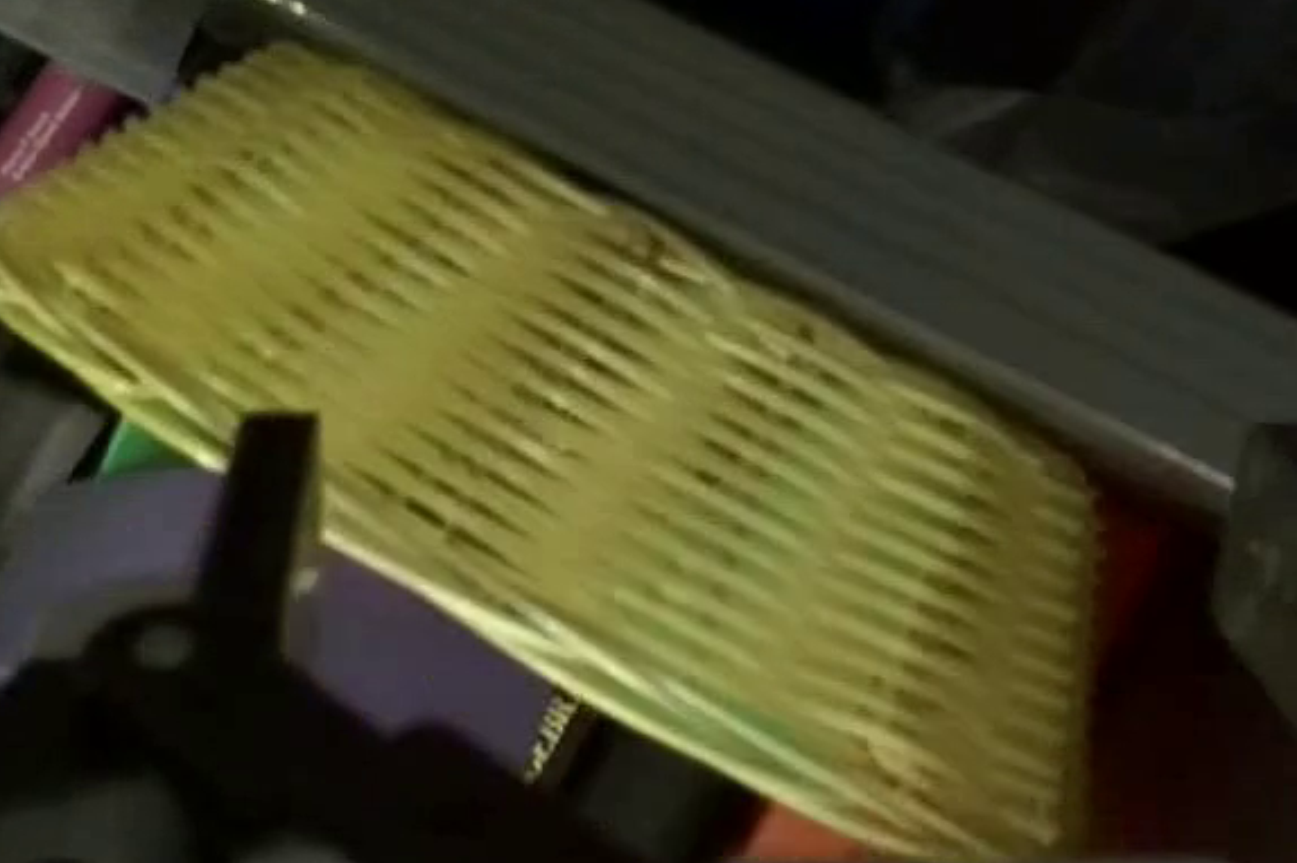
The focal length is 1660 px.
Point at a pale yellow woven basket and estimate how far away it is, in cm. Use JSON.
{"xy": [706, 502], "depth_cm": 24.3}
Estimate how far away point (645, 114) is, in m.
0.237
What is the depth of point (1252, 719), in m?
0.288
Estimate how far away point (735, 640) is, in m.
0.236
